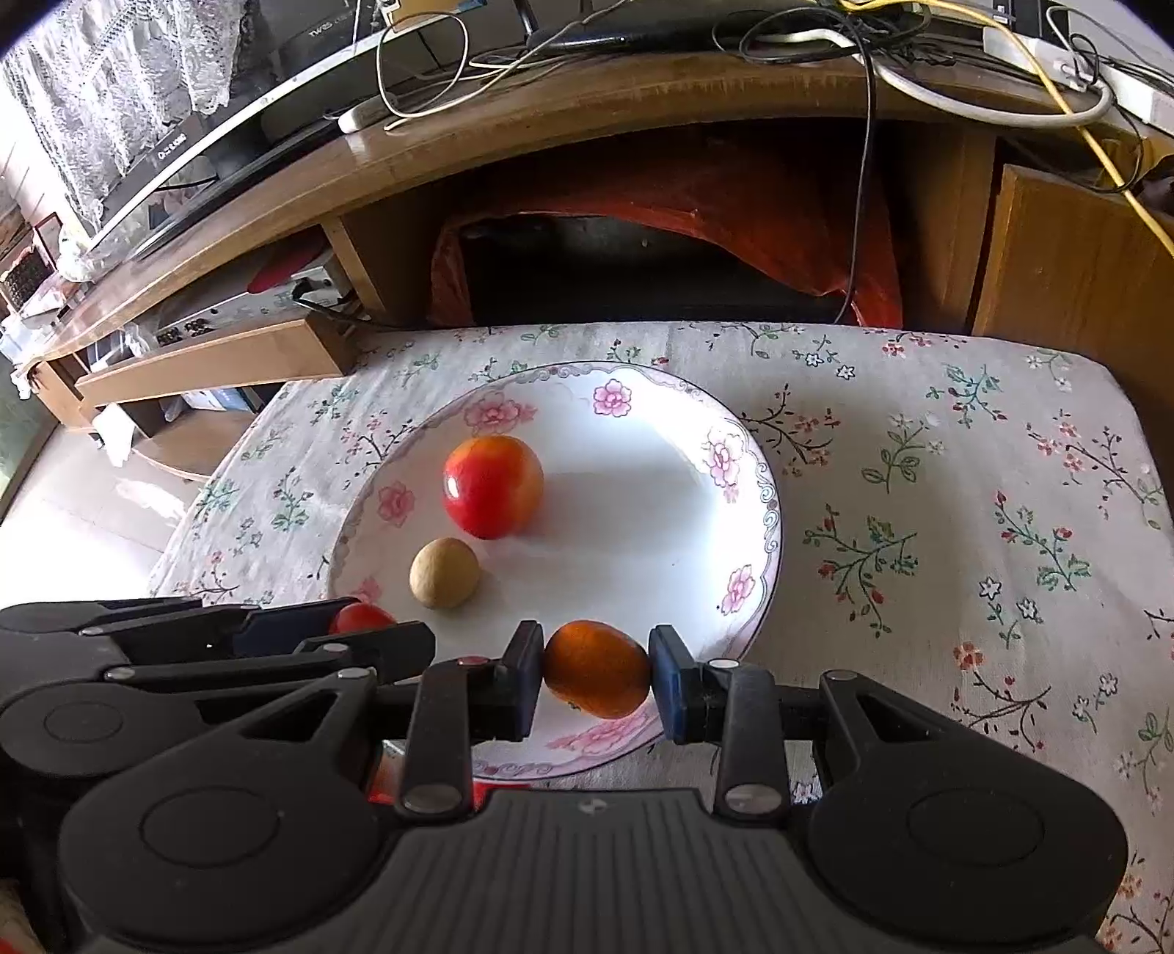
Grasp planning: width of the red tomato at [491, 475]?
Best guess: 0.04 metres.
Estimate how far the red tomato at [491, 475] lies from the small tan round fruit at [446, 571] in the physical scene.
That's roughly 0.04 metres.
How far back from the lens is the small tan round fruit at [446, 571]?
The depth is 0.21 metres.
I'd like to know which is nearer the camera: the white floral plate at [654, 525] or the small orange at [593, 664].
The small orange, I think.
